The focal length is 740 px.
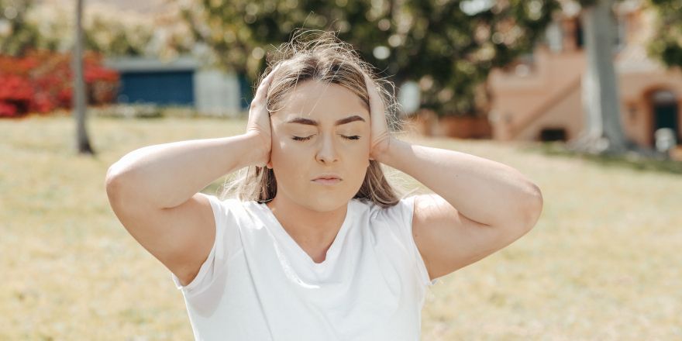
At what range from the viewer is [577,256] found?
7.88 metres

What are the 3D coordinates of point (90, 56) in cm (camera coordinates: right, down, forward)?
(-754, -344, 2222)

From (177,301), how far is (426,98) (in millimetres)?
23193

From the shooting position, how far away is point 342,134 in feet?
7.79

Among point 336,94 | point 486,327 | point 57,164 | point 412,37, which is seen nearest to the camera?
point 336,94

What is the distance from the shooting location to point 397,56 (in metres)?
16.1

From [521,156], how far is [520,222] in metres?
13.5

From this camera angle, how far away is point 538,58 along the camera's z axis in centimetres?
3031

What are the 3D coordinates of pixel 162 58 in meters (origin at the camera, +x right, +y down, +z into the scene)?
(-6.73, -4.22, 27.84)

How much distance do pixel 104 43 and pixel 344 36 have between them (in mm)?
18486

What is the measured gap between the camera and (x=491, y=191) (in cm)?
241

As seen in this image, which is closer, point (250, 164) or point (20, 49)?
point (250, 164)

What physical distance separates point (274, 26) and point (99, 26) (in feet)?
56.4

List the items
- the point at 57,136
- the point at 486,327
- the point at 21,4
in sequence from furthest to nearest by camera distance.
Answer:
the point at 21,4 → the point at 57,136 → the point at 486,327

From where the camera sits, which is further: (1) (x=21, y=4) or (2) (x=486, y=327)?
(1) (x=21, y=4)

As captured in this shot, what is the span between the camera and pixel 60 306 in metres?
5.64

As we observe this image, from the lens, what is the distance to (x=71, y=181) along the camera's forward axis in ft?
33.4

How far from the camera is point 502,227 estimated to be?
95.6 inches

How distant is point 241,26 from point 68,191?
22.7 feet

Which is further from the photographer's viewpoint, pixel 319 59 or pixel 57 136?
pixel 57 136

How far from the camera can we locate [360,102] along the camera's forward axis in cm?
244

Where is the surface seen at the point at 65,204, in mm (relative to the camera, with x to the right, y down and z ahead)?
(-3398, 425, 9117)

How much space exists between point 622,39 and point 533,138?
5444mm
